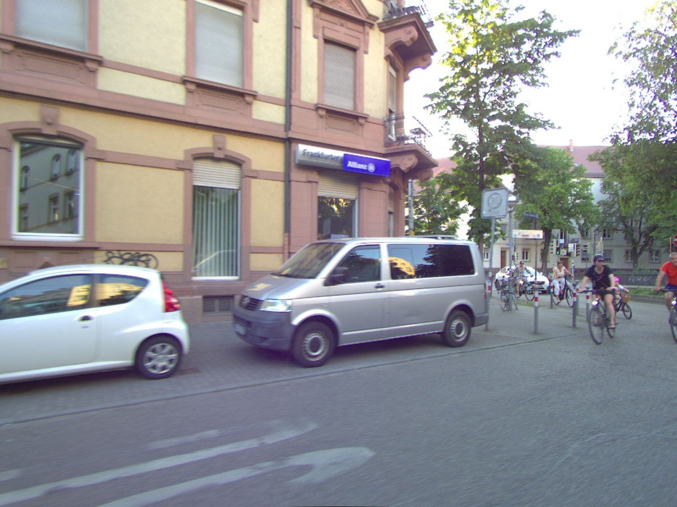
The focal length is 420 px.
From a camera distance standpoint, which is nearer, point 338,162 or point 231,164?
point 231,164

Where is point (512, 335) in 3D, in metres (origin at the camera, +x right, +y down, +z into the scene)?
(3.61, 1.64, 8.59)

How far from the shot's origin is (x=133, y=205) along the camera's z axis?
30.1 ft

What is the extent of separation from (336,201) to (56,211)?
31.1ft

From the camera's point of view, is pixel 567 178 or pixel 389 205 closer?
pixel 389 205

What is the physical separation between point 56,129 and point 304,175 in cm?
549

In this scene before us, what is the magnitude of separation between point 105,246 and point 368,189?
695cm

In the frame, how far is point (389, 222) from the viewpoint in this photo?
13.9 metres

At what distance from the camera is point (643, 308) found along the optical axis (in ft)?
44.8

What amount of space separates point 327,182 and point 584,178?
45805 mm

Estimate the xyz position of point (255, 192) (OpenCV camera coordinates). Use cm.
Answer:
(-210, -150, 1062)

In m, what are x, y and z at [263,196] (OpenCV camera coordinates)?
(-1.92, -1.40, 10.71)

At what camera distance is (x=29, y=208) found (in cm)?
1181

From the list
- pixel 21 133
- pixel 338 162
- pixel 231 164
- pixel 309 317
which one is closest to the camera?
pixel 309 317

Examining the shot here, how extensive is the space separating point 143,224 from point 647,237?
60.4 meters

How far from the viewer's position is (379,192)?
12.4 meters

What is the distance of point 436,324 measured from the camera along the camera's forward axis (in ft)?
24.6

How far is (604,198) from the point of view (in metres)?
56.8

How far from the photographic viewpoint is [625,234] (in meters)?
51.7

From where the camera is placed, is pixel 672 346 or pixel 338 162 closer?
pixel 672 346

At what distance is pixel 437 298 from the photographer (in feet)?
24.5

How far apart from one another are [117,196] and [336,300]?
18.8ft

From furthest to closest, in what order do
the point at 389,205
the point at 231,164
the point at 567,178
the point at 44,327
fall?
the point at 567,178 → the point at 389,205 → the point at 231,164 → the point at 44,327
